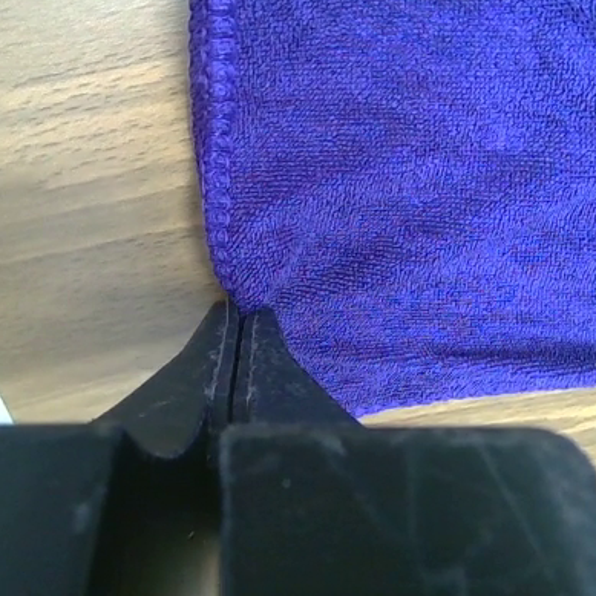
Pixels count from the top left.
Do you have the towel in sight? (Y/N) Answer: Y
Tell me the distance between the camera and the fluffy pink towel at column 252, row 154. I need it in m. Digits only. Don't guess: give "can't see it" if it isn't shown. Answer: can't see it
